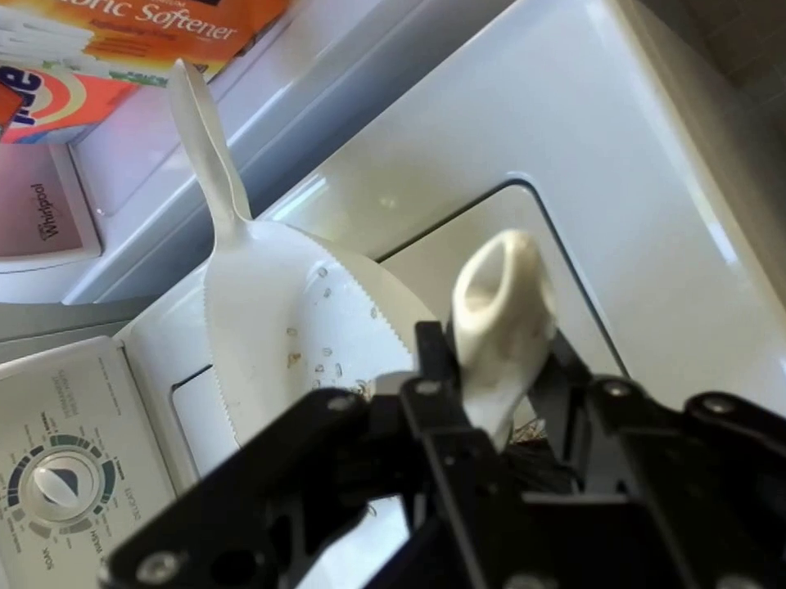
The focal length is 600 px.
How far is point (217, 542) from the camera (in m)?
0.084
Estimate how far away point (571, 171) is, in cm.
33.7
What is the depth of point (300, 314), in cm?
48.0
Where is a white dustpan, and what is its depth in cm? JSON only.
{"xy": [310, 328], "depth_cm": 47.6}
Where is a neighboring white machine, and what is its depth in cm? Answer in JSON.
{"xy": [569, 136], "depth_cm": 33.5}
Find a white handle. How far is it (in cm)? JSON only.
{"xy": [194, 111], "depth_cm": 41.6}
